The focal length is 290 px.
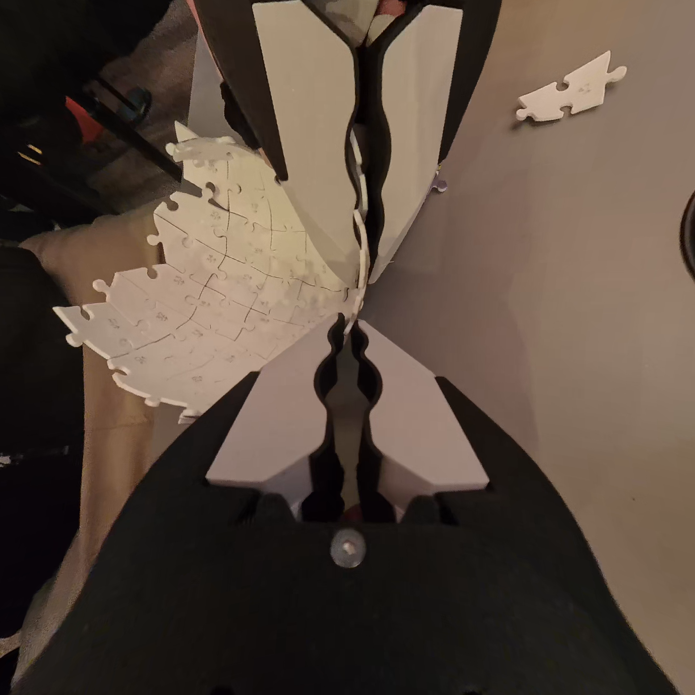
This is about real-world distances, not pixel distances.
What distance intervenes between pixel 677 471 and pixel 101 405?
358 millimetres

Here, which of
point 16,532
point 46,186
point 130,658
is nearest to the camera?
point 130,658

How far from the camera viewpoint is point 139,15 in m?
0.194

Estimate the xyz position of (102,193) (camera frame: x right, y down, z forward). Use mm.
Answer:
(-1260, -795, 1502)

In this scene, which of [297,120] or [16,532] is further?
[16,532]

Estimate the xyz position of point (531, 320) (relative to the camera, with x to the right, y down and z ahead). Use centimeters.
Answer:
(8.8, -1.3, 13.9)

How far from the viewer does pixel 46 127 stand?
9.86 inches

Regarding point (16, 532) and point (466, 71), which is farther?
point (16, 532)

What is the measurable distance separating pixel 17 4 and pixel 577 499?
1.307 ft

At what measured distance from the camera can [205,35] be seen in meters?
0.078

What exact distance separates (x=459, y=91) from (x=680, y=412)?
0.148 meters

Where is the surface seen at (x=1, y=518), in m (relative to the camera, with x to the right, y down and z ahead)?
(-0.235, 0.116, 0.198)

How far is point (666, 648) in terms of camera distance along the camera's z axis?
0.106 m

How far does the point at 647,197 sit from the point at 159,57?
7.881 ft

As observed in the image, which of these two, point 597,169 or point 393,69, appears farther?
point 597,169

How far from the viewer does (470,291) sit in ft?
0.497

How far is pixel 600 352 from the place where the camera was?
12.8 centimetres

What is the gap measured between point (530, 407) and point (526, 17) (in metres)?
0.215

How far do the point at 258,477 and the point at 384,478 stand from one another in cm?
3.0

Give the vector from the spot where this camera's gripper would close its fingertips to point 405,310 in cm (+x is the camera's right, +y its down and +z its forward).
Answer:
(3.2, -0.6, 1.0)

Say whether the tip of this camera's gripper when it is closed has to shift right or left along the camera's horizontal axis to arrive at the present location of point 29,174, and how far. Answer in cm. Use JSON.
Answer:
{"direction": "left", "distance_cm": 37.1}

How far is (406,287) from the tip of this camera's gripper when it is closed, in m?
0.040

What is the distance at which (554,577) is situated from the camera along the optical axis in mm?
50

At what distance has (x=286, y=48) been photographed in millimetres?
82

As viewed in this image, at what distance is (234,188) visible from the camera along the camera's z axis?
0.157 m

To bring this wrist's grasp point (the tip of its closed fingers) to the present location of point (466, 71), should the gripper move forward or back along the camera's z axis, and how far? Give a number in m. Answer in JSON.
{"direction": "back", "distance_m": 0.054}

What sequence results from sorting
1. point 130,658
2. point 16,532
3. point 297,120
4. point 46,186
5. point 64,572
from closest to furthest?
point 130,658, point 297,120, point 16,532, point 64,572, point 46,186
